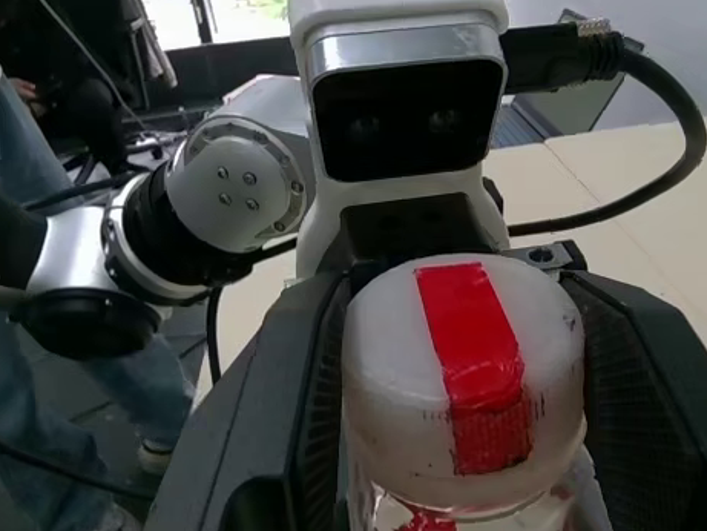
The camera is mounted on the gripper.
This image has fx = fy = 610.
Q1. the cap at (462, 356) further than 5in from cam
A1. No.

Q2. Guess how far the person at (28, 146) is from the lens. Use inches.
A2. 38in.

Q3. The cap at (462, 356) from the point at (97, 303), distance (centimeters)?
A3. 26cm.

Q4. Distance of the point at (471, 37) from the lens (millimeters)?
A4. 117mm.

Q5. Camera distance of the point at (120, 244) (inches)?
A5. 12in.

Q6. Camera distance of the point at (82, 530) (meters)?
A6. 1.00m.

